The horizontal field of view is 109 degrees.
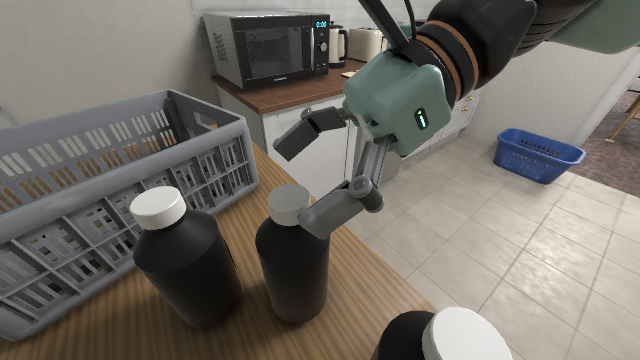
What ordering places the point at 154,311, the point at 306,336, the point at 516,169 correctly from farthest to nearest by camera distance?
the point at 516,169, the point at 154,311, the point at 306,336

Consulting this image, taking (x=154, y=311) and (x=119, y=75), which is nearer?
(x=154, y=311)

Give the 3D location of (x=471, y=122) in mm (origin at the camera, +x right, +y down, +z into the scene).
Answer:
(1698, -644, 2589)

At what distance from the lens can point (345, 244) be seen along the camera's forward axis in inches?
16.45

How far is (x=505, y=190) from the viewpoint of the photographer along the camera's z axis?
1926 millimetres

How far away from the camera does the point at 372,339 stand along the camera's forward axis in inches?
11.88

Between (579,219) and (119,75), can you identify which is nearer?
(119,75)

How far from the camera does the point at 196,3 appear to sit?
1101mm

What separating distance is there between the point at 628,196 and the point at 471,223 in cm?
146.5

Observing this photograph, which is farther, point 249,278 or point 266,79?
point 266,79

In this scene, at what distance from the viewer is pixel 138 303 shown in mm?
335

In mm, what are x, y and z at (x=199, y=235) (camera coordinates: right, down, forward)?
(-127, 58, 243)

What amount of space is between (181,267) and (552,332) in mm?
1657

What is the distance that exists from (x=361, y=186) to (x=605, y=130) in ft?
14.574

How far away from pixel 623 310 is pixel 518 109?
1.734 m

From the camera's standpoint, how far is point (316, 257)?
0.236m

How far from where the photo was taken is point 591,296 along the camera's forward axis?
1242 mm

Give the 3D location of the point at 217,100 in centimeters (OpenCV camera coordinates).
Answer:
(-61.3, -47.5, 138.0)

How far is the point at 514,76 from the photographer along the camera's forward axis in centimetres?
215.3

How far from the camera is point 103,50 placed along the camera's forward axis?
39.23 inches

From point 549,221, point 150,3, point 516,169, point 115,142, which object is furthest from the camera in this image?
point 516,169

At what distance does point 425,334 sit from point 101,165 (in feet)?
2.234

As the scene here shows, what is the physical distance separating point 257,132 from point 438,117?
101.4 cm
